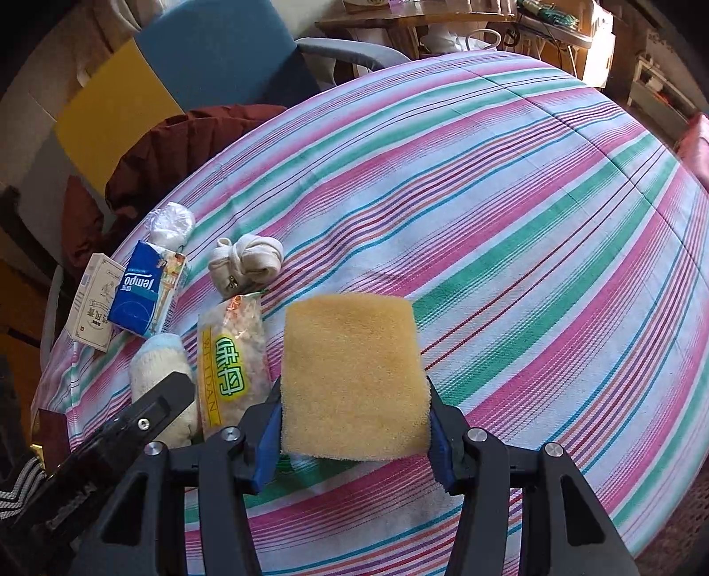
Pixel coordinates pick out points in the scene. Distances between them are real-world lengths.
The estimated distance from point (x=181, y=374) to point (x=527, y=436) is 0.177 m.
Between point (x=527, y=223) and point (x=192, y=180), the more distant from the lens is point (x=192, y=180).
Seen from the camera, point (x=527, y=436) lies at a depth of 0.102 m.
The camera is separated from point (x=475, y=231) by 0.151 m.
Relative to the camera, point (x=462, y=342) sits at a depth of 0.130 m.
